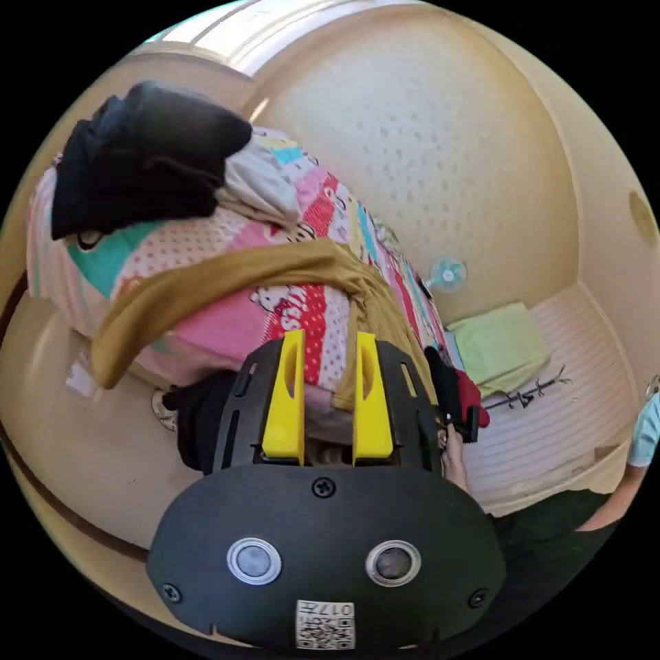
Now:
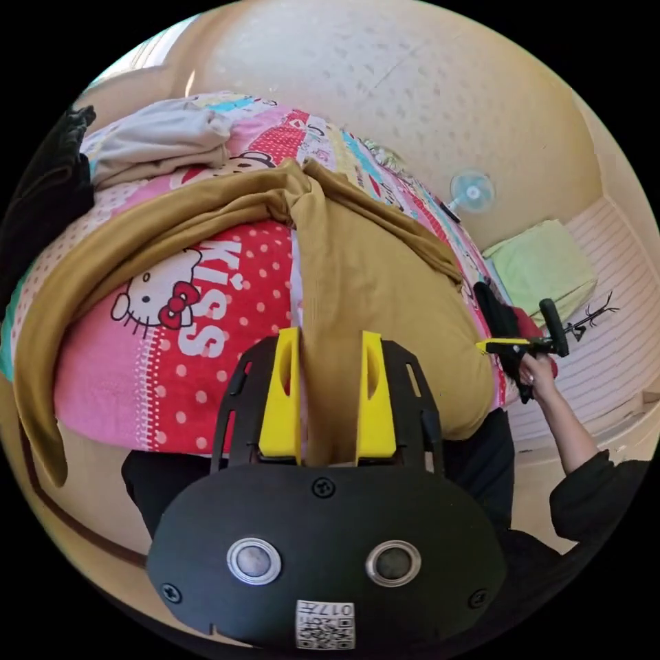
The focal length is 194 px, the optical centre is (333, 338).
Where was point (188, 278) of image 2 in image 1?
[287, 298]
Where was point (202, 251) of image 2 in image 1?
[291, 288]
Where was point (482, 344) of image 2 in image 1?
hidden
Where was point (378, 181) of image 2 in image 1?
[373, 260]
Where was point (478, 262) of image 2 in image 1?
[436, 332]
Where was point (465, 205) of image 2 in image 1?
[439, 285]
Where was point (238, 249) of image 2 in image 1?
[305, 293]
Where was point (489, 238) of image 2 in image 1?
[454, 315]
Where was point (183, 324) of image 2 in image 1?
[285, 317]
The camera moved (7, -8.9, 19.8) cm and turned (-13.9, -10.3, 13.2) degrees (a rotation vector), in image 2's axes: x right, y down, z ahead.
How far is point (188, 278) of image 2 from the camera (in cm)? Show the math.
Same point in image 1: (287, 298)
Lens distortion: too large to triangulate
Depth by eye ≈ 12.6 cm
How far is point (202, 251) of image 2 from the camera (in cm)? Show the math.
Same point in image 1: (291, 288)
Lens distortion: too large to triangulate
Depth by eye ≈ 13.9 cm
